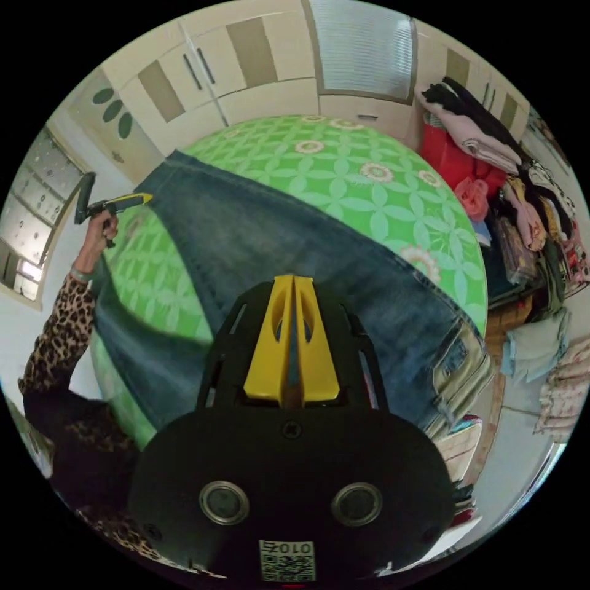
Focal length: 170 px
Operator: Of the spot at x=292, y=186 and the spot at x=389, y=236, which sits deeper in the scene?
Robot: The spot at x=292, y=186, it's more distant.
Operator: Is the spot at x=375, y=218 further away from the camera than the spot at x=227, y=404?
Robot: Yep.
Operator: Camera-to-spot at x=426, y=255 range? Roughly is fine.
Robot: It's 0.23 m away.
Operator: Please report the distance between the lens and the spot at x=260, y=442. Roughly is fine.
Robot: About 0.04 m.
